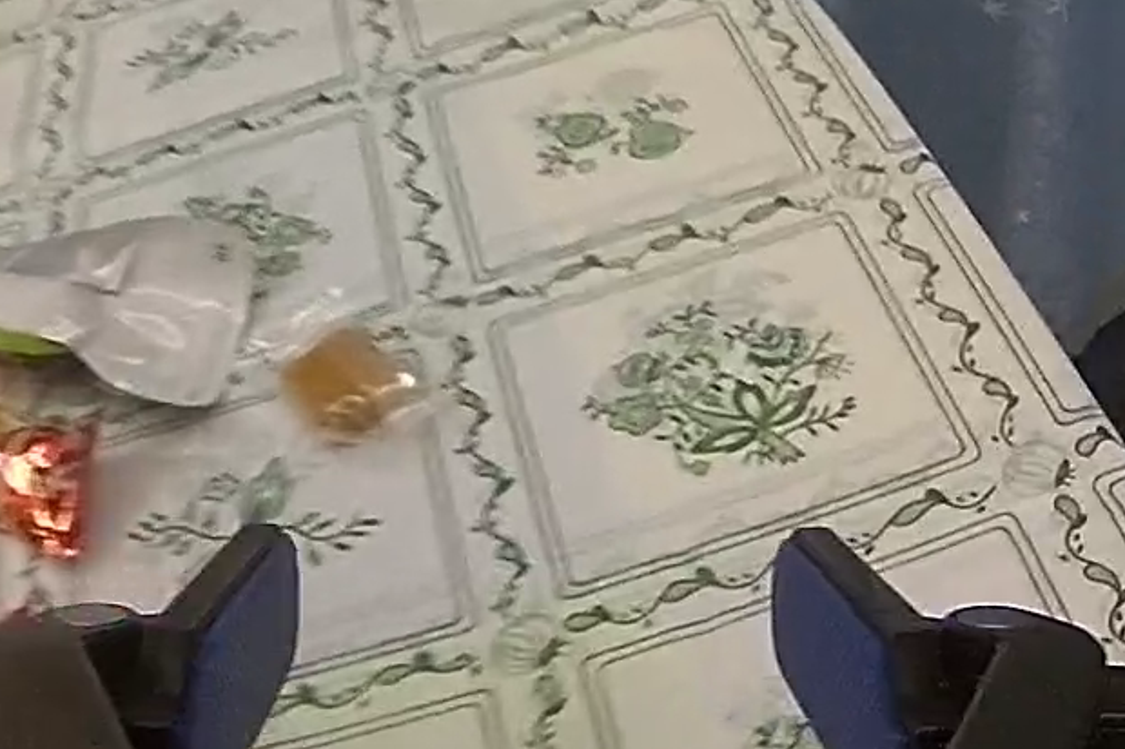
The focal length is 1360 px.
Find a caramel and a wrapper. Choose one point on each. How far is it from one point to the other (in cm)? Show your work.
Caramel: at (345, 378), depth ≈ 28.8 cm
Wrapper: at (73, 311), depth ≈ 30.5 cm
Gap in the image plane ≈ 6.8 cm
Depth gap = 30.5 - 28.8 = 1.7 cm
Distance = sqrt(gap in the image plane^2 + depth gap^2) = sqrt(6.8^2 + 1.7^2) = 7.0 cm
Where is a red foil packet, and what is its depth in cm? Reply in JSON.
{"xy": [19, 468], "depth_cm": 27.9}
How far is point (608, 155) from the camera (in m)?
0.336
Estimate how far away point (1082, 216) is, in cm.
101.9
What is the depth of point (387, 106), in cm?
36.6
